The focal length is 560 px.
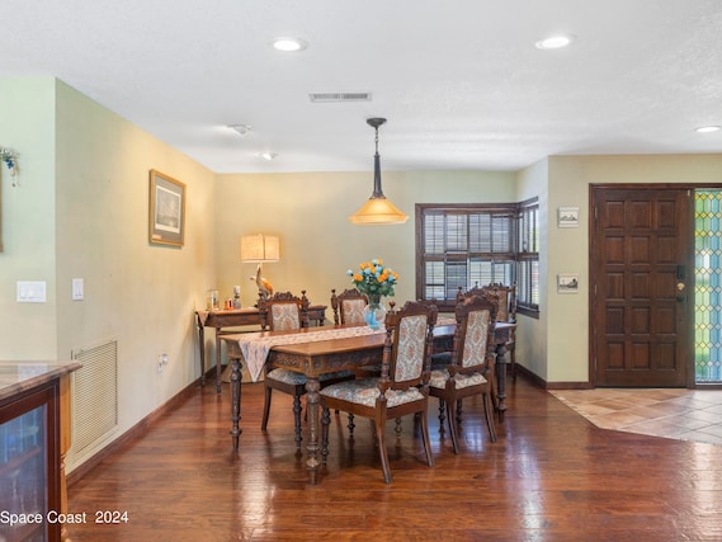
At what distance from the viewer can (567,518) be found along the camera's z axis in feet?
9.35

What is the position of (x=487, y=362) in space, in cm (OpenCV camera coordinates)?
(92, 66, 408)

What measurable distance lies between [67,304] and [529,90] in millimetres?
3074

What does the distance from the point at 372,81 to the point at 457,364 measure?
1.91 meters

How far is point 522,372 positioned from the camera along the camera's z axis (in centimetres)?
645

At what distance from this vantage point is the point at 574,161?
18.5 ft

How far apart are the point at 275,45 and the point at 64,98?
4.65 feet

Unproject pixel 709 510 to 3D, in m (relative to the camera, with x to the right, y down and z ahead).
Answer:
(1.81, 1.25, 2.94)

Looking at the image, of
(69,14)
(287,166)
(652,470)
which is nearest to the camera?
(69,14)

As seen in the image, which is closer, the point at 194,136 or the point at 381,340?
the point at 381,340

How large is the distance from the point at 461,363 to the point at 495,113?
180 cm

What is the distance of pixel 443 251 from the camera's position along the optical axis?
22.1ft

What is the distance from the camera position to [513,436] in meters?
4.18

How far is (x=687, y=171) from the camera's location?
5.59 meters

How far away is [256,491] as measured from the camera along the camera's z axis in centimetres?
320

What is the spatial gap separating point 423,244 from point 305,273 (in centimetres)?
145

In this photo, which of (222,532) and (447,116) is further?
(447,116)

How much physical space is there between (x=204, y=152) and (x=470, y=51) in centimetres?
328

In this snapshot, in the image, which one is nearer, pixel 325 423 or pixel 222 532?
pixel 222 532

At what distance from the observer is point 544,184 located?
572 centimetres

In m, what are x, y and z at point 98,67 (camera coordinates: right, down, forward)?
(-1.42, -1.10, 3.03)

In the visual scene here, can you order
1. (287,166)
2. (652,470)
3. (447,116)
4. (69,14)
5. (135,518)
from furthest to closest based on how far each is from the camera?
(287,166) → (447,116) → (652,470) → (135,518) → (69,14)

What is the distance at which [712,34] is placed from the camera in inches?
106
